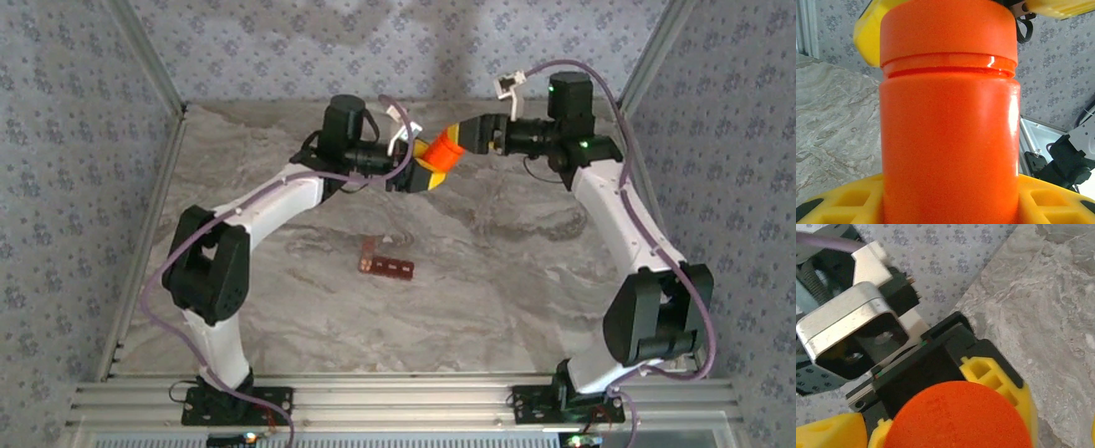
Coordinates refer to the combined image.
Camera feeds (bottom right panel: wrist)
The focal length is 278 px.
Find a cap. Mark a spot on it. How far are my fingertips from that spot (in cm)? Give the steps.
Where the fingertips would meet: at (979, 423), depth: about 9.3 cm
Cap: at (957, 439), depth: about 8.5 cm
Ahead = object depth - fingertip depth = 8.5 - 9.3 = -0.8 cm
Right of the fingertips: about -0.7 cm
Down from the fingertips: about 0.2 cm
Straight-line distance = sqrt(ahead^2 + right^2 + down^2) = sqrt((-0.8)^2 + (-0.7)^2 + 0.2^2) = 1.1 cm
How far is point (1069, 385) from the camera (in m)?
0.43
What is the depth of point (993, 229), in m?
0.85
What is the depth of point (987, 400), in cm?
9.3
